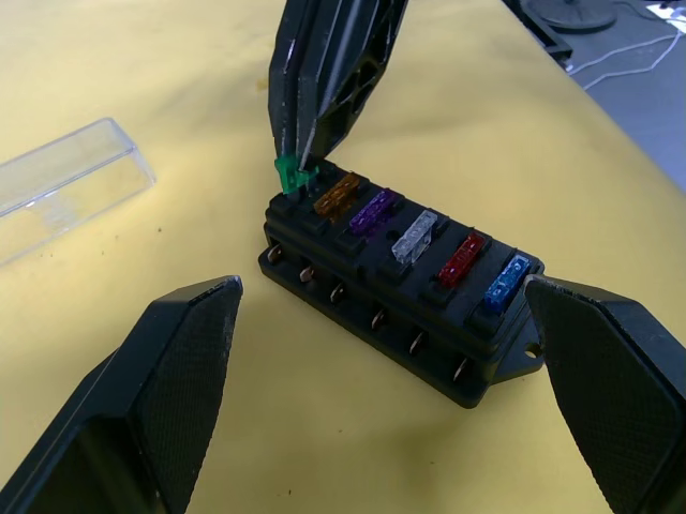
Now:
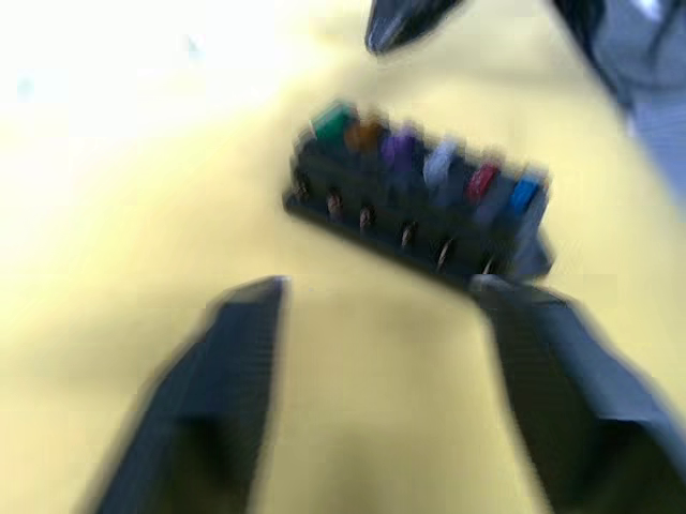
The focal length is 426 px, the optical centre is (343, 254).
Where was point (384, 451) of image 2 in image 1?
out of view
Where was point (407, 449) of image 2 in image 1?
out of view
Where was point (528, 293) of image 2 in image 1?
on the gripper
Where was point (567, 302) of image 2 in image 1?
on the gripper
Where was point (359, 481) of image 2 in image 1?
out of view
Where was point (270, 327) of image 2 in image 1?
on the gripper
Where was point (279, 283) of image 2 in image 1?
on the gripper
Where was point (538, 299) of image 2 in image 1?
on the gripper
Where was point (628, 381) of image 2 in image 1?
on the gripper
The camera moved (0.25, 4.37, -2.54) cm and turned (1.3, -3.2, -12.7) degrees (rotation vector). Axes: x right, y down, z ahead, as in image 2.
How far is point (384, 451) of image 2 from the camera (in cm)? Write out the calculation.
In image 1: out of view, so can't triangulate
Estimated depth ≈ 9.9 cm
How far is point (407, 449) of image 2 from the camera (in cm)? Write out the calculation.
In image 1: out of view, so can't triangulate
Estimated depth ≈ 10.0 cm
